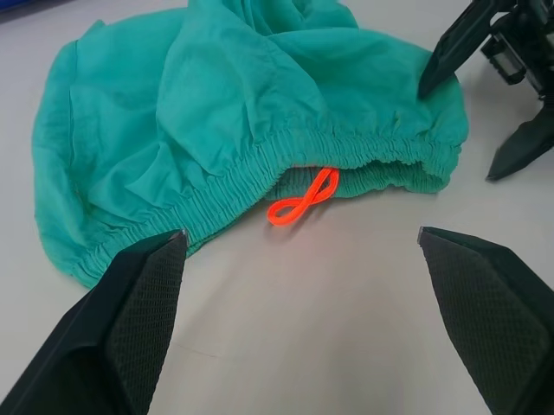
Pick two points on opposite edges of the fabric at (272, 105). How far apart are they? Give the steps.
True span: about 24.8 cm
Edge pixels: (36, 171), (425, 63)
Span in the image = sqrt((425 - 36)^2 + (171 - 63)^2) = 404 px
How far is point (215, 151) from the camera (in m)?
0.18
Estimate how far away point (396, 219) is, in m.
0.21
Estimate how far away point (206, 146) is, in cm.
18.4
